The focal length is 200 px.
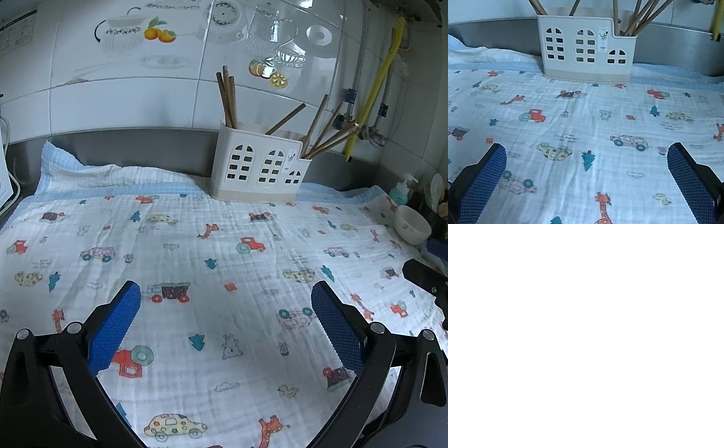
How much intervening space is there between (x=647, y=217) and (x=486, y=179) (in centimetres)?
18.2

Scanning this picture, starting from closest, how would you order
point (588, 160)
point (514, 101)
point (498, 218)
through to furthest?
point (498, 218), point (588, 160), point (514, 101)

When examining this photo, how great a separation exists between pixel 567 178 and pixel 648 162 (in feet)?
0.353

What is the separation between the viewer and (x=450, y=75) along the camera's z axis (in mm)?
440

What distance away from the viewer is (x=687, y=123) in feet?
1.025

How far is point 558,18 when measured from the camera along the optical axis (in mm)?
333

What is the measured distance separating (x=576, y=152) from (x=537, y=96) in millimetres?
157

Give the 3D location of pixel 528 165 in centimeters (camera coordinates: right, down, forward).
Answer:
(-7.5, 7.2, 25.3)

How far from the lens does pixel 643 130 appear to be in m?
0.304

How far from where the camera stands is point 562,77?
42.2cm

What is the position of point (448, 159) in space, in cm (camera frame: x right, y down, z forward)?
(-20.4, 7.8, 24.4)

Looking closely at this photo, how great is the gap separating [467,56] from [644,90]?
48.5cm

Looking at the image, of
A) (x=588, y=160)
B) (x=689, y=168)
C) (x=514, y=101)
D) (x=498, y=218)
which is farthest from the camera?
(x=514, y=101)

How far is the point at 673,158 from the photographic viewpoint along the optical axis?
0.338 ft

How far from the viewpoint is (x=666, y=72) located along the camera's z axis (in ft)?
1.474

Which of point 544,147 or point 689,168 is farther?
point 544,147

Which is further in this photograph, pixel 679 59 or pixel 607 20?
pixel 679 59

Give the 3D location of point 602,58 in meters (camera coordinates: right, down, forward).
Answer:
(0.032, -0.103, 0.380)

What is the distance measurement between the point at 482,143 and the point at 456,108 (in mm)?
125

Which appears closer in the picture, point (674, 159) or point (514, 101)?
point (674, 159)

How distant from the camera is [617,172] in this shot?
0.246 m

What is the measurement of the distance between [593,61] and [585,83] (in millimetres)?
51

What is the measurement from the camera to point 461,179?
0.239ft
